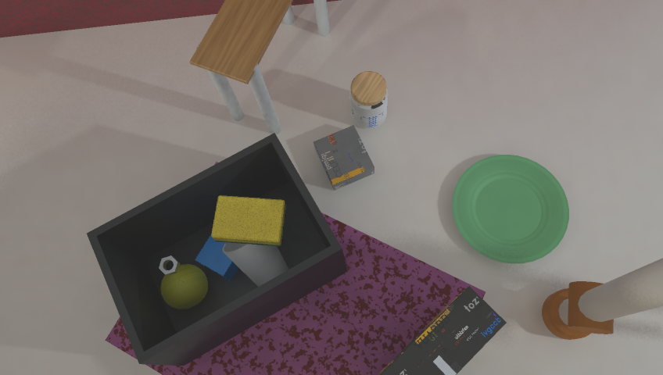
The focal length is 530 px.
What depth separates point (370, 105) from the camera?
34.29 inches

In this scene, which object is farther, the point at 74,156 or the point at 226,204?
the point at 74,156

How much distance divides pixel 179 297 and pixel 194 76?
1.430 feet

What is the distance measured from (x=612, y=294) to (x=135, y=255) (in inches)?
27.19

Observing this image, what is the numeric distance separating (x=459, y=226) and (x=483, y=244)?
1.88 inches

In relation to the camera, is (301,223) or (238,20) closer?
(238,20)

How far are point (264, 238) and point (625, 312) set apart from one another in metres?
0.46

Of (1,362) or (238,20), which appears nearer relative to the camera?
(238,20)

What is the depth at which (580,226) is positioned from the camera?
2.844 ft

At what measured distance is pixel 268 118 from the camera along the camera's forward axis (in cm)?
90.1

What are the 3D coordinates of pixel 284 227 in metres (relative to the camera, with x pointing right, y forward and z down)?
(-0.079, 0.898, 0.068)

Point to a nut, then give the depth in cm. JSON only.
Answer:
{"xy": [163, 263], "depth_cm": 80.8}

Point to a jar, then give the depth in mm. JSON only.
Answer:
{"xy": [368, 99], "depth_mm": 861}

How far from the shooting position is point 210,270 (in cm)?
88.2

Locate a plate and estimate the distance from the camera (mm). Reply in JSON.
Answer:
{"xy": [510, 208], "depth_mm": 881}

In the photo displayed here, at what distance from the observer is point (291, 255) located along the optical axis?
88.1 cm

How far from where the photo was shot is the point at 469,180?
0.90 metres

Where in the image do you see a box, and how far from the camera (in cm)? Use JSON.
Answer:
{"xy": [344, 157], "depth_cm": 90.5}

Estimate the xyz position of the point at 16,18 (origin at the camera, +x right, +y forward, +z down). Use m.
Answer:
(-0.614, 1.029, -0.330)

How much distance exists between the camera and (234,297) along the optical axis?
865 millimetres

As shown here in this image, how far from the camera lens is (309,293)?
0.86 m
